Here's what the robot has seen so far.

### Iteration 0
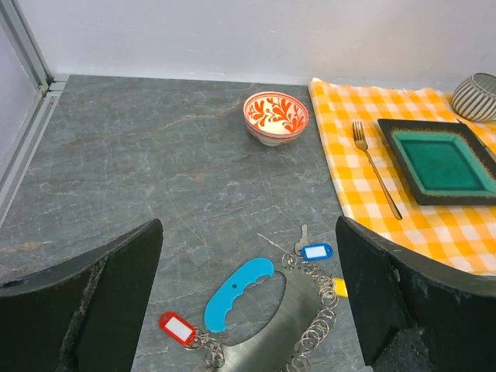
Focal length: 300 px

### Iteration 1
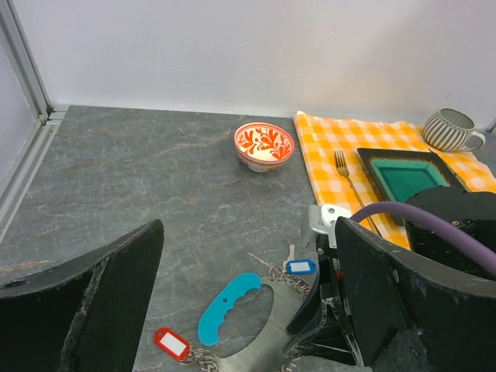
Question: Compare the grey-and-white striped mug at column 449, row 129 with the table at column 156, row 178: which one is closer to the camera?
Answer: The table

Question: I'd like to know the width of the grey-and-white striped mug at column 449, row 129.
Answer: ~13.2 cm

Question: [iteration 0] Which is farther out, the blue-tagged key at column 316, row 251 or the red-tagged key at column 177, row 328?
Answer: The blue-tagged key

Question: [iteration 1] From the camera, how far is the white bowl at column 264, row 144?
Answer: ~61.4 cm

